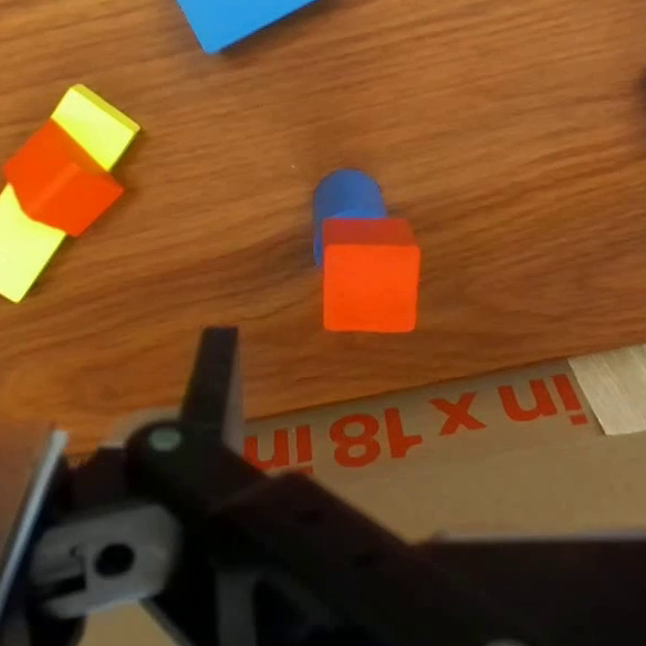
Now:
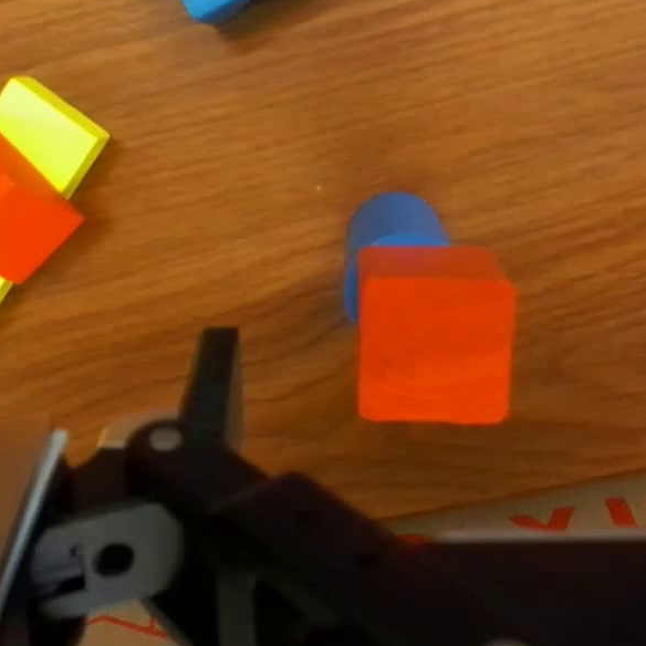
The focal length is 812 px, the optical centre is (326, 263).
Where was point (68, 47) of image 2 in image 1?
[107, 61]
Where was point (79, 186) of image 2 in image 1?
[116, 164]
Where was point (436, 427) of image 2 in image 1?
[377, 336]
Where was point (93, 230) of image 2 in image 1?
[127, 196]
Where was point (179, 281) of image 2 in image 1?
[191, 232]
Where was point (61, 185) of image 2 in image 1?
[106, 165]
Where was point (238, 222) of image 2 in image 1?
[234, 190]
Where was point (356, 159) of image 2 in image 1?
[320, 146]
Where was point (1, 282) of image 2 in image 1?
[62, 235]
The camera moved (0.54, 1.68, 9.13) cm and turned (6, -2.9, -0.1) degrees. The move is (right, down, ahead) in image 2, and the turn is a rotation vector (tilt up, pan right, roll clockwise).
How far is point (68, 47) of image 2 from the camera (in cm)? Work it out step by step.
Match in image 1: (107, 61)
Lens distortion: small
Corrected for the turn = (107, 61) rotated by (-6, 2.9, 0.1) degrees = (155, 151)
Shift in y = 151 − 47 = 104 px
Pixels from centre = 151 − 263 = -112 px
Depth = (focal length × move down − pixels from centre × move ahead) ÷ shift = (812 × 1.68 − (-112) × 9.13) ÷ 104 = (1364.16 − (-1022.56)) ÷ 104 = 2386.72 ÷ 104 = 22.9 cm
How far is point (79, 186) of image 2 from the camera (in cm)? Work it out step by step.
Match in image 1: (116, 164)
Lens distortion: small
Corrected for the turn = (116, 164) rotated by (-6, 2.9, 0.1) degrees = (161, 250)
Shift in x = 161 − 79 = 82 px
Pixels from centre = 161 − 326 = -165 px
Depth = (focal length × move right − pixels from centre × move ahead) ÷ shift = (812 × 0.54 − (-165) × 9.13) ÷ 82 = (438.48 − (-1506.45)) ÷ 82 = 1944.93 ÷ 82 = 23.7 cm
